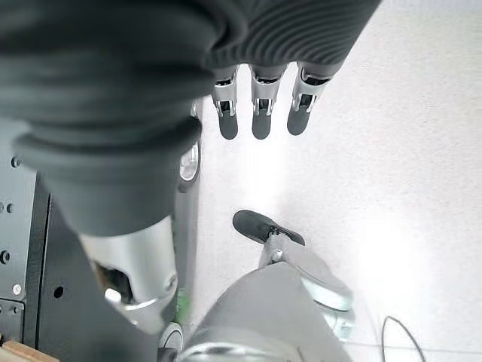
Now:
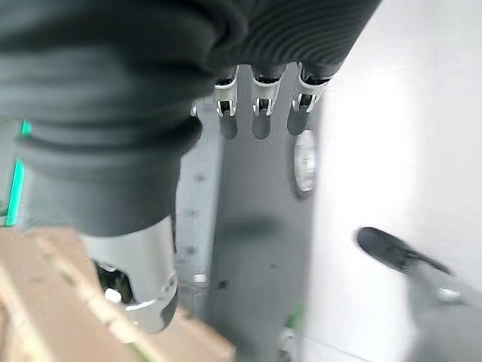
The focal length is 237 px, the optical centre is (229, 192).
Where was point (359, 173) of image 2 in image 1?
[235, 162]
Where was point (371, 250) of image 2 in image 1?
[243, 230]
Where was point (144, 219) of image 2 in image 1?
on the gripper
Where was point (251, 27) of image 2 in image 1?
on the gripper
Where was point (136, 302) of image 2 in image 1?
on the gripper
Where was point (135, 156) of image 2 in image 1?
on the gripper
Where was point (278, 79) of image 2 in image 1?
on the gripper
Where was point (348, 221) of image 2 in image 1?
[228, 207]
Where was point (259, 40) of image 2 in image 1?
on the gripper
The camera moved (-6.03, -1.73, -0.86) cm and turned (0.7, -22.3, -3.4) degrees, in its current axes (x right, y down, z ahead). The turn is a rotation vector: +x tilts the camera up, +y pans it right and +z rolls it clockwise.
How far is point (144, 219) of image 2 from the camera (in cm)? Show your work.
Match in image 1: it moves with the camera, so can't triangulate
Estimated depth ≈ 6.6 cm
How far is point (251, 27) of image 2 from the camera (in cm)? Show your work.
Match in image 1: it moves with the camera, so can't triangulate
Estimated depth ≈ 6.5 cm
